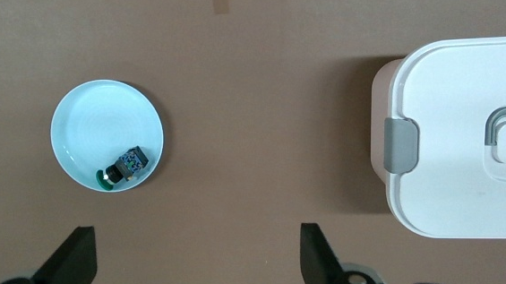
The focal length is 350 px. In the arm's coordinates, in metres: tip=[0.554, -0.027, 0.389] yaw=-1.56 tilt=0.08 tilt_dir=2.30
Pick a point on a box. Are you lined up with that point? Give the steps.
Box: at (452, 136)
Going straight down, the gripper lands at: (230, 104)
Gap right in the picture: about 0.259 m
Gap up in the picture: about -0.016 m
Picture right, in the arm's axes = (cos(yaw), sin(yaw)) = (cos(-1.56), sin(-1.56)) = (0.011, -1.000)
Picture up, in the arm's axes = (-sin(yaw), cos(yaw)) = (1.000, 0.011)
Move = gap right * picture right + gap up * picture up = 0.259 * (0.011, -1.000) + (-0.016) * (1.000, 0.011) = (-0.013, -0.259) m
New position = tip + move = (0.554, -0.027) + (-0.013, -0.259) = (0.541, -0.286) m
Distance to move = sqrt((-0.013)^2 + (-0.259)^2) = 0.259 m
Lined up (within 0.02 m)? 0.259 >= 0.02, so no
